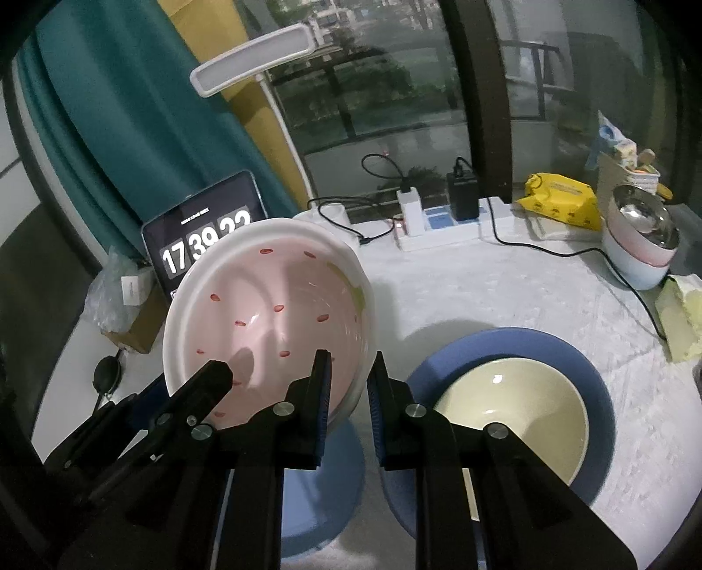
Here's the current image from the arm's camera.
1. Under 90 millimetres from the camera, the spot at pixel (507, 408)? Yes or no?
No.
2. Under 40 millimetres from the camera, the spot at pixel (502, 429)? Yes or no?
No.
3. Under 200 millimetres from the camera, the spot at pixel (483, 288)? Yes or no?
No.
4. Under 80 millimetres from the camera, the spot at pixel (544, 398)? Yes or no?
No.
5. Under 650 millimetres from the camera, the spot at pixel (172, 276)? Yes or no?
Yes.
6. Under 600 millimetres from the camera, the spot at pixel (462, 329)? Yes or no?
Yes.
